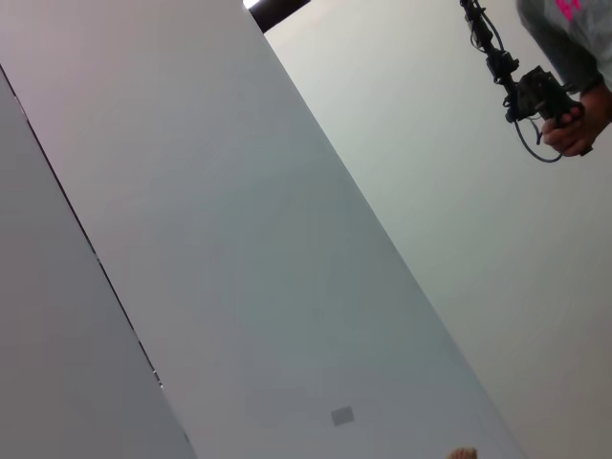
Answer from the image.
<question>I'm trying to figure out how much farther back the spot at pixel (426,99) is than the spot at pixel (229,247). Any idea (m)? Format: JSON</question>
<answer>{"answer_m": 1.15}</answer>
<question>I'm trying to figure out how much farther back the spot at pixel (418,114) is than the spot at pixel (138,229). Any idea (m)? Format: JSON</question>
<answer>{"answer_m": 1.15}</answer>
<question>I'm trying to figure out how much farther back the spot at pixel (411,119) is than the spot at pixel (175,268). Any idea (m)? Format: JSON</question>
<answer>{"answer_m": 1.17}</answer>
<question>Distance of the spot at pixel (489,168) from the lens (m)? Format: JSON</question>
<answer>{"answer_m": 2.00}</answer>
